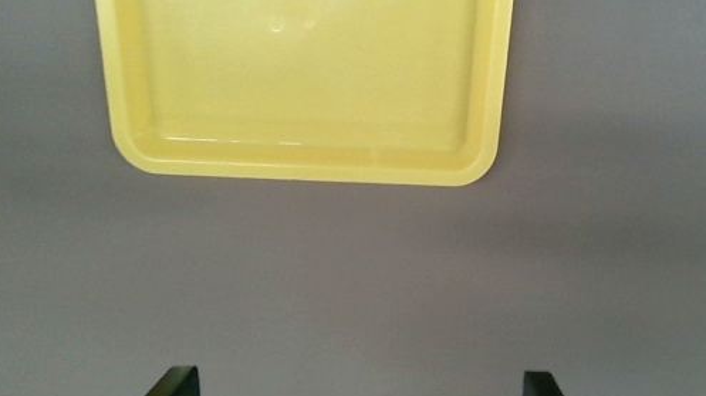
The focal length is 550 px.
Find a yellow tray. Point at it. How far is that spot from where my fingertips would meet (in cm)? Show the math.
Where the fingertips would meet: pixel (366, 381), depth ≈ 16.4 cm
Yellow tray: pixel (306, 10), depth ≈ 46.8 cm
Forward = object depth − fingertip depth = 46.8 − 16.4 = 30.4 cm
Right of the fingertips ≈ -7.2 cm
Down from the fingertips ≈ -20.5 cm
Total distance = √(forward² + right² + down²) = √(30.4² + (-7.2)² + (-20.5)²) = 37.4 cm
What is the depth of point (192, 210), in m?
0.53
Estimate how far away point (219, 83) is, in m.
0.49
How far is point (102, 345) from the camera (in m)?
0.57
